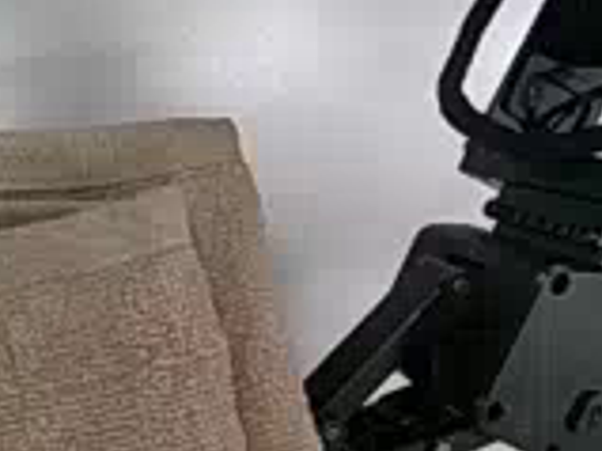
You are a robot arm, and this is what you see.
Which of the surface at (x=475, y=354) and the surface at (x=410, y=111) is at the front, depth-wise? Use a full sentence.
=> In this photo, of the surface at (x=475, y=354) and the surface at (x=410, y=111), the one closer to the camera is the surface at (x=475, y=354).
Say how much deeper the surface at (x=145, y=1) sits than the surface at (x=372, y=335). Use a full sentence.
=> How much farther the surface at (x=145, y=1) is than the surface at (x=372, y=335) from the camera: 8.6cm.
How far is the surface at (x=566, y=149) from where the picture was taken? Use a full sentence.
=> From the viewpoint of this photo, the surface at (x=566, y=149) is 24.1cm away.
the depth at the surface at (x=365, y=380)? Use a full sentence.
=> Seen from the camera, the surface at (x=365, y=380) lies at a depth of 21.8cm.
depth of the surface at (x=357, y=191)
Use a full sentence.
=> Relative to the camera, the surface at (x=357, y=191) sits at a depth of 34.6cm.
